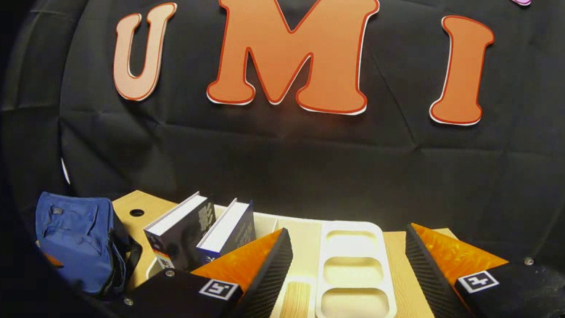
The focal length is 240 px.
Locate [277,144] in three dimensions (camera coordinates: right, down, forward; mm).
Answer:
(-11, -35, 513)

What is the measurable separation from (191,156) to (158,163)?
136 mm

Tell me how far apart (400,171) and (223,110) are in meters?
0.42

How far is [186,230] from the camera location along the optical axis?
1.000ft

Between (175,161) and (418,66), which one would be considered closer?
(418,66)

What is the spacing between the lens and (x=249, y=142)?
524mm

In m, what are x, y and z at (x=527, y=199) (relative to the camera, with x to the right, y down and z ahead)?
(0.779, 0.178, 0.456)

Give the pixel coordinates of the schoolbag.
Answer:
[80, 245]

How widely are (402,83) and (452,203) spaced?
0.39m

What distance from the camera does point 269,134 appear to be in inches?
19.97

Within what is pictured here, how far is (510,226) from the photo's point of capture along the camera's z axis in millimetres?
497

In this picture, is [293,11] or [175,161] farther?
[175,161]

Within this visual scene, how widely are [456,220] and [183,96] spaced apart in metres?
0.80

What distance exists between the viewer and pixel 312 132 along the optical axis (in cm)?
48.9

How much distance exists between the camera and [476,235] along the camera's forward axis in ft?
1.73

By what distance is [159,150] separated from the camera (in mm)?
599

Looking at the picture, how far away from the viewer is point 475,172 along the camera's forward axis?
463mm
